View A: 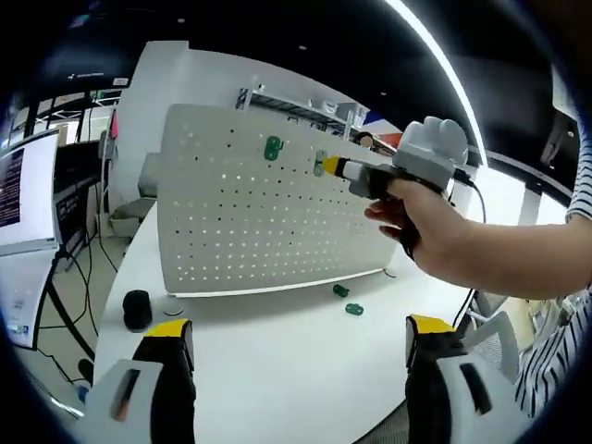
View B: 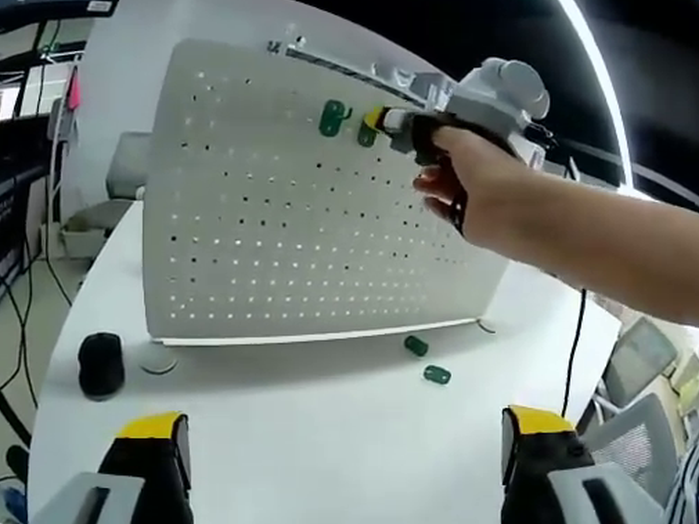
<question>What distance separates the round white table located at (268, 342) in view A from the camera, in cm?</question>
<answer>30.9 cm</answer>
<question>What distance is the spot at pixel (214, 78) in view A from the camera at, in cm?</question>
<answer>190.3 cm</answer>
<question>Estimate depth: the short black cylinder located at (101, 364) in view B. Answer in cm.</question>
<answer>23.8 cm</answer>
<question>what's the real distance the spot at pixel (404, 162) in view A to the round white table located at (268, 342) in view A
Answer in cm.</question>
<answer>34.6 cm</answer>
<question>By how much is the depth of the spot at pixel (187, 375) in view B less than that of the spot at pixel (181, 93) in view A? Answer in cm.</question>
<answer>148.5 cm</answer>
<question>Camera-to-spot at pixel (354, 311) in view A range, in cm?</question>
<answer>42.2 cm</answer>
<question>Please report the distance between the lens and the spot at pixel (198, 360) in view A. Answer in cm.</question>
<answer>23.1 cm</answer>
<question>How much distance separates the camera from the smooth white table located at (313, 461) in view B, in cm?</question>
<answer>24.8 cm</answer>
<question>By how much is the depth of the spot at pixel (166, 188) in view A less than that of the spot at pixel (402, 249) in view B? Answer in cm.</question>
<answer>18.7 cm</answer>
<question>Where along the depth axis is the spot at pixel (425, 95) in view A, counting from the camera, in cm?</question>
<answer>220.8 cm</answer>
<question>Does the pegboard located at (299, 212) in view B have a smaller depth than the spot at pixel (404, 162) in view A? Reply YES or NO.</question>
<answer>NO</answer>
